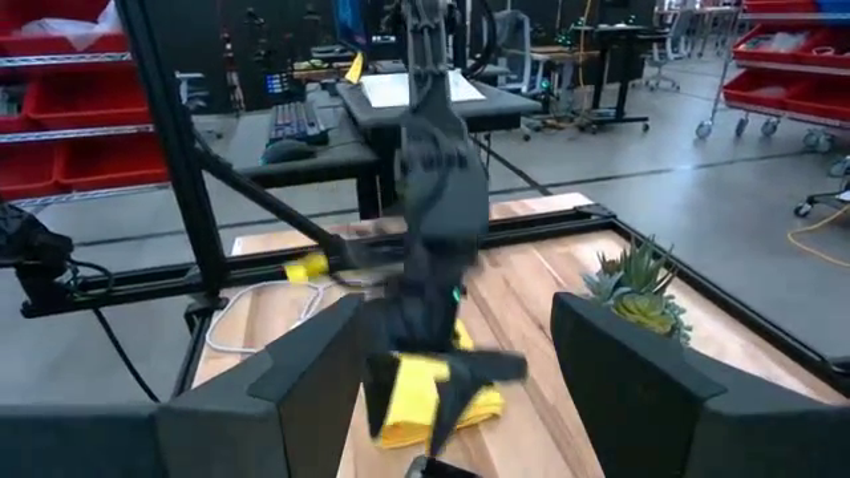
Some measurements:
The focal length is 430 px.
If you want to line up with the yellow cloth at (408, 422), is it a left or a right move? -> left
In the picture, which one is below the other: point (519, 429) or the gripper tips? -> point (519, 429)
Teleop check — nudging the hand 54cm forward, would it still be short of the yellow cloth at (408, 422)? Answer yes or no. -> no
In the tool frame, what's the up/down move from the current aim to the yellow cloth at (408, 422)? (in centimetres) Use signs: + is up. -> -28.3
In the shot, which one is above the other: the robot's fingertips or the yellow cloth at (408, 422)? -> the robot's fingertips
